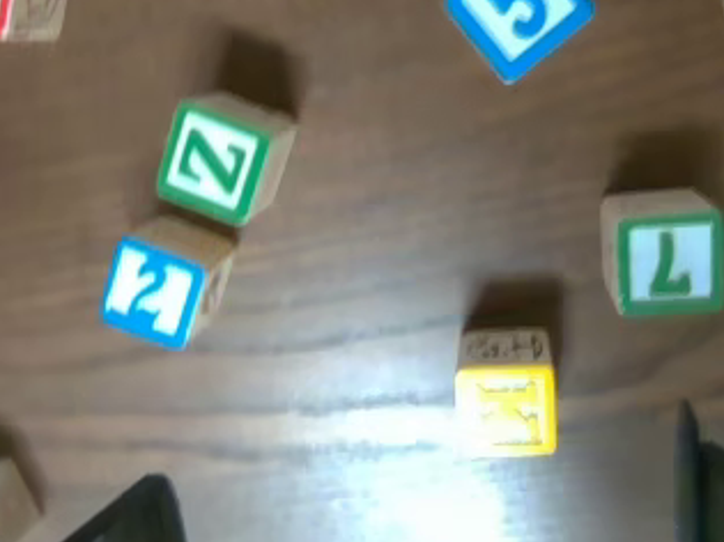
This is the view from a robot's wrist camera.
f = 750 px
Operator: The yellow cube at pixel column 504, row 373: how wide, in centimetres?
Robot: Approx. 3.0 centimetres.
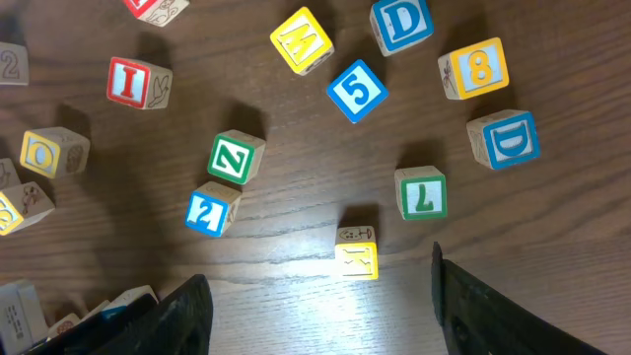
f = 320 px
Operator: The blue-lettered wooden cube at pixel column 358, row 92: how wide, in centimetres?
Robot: Approx. 2.9 centimetres.
